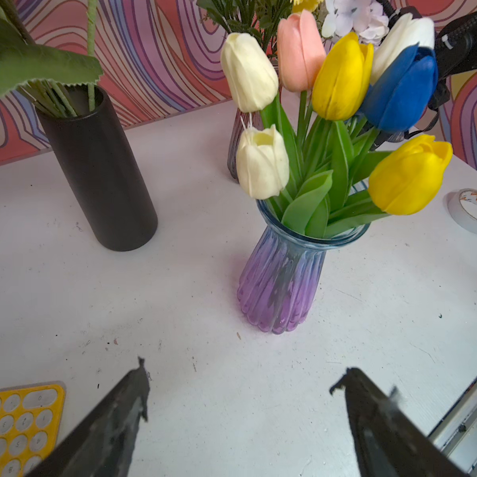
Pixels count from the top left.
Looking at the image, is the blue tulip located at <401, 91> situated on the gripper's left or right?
Right
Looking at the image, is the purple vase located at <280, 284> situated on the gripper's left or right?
Right
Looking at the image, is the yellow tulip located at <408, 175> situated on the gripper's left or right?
Right
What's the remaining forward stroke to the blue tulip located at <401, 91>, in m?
0.102 m
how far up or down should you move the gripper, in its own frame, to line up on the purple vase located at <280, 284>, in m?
Down by 0.087 m
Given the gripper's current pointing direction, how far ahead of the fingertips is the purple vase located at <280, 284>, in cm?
17.1 cm
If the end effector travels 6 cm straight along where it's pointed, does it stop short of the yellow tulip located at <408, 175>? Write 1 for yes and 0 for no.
1
